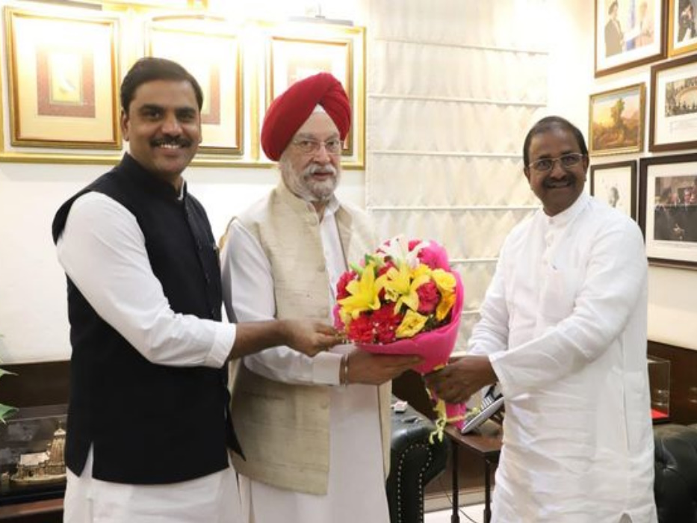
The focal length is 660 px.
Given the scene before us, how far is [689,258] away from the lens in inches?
121

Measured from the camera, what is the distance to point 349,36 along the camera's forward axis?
3.29m

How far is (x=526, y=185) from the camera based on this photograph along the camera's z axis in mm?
3664

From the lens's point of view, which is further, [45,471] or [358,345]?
[45,471]

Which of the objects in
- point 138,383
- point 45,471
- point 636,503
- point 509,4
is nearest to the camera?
point 138,383

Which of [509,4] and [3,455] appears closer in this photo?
[3,455]

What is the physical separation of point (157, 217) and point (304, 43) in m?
1.99

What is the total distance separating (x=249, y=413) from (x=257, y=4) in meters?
2.19

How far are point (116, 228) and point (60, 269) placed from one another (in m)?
1.77

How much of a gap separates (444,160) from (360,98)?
22.0 inches

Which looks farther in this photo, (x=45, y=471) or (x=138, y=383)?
(x=45, y=471)

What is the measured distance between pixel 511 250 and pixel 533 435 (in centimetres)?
57

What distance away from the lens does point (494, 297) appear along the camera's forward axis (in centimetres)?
210

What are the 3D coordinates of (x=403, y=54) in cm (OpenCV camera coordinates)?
(28, -106, 338)

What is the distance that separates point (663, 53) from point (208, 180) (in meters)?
2.28

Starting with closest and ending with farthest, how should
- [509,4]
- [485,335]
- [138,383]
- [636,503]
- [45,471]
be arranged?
[138,383] → [636,503] → [485,335] → [45,471] → [509,4]

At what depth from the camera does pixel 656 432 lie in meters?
2.26

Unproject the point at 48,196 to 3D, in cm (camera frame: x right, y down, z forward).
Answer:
(-131, -29, 291)

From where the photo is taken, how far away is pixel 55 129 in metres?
2.89

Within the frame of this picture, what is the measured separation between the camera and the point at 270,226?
1.69 meters

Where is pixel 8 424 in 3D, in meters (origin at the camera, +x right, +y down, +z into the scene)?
(-1.36, 0.65, 2.65)

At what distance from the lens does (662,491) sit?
2.06m

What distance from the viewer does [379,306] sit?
1.40 meters
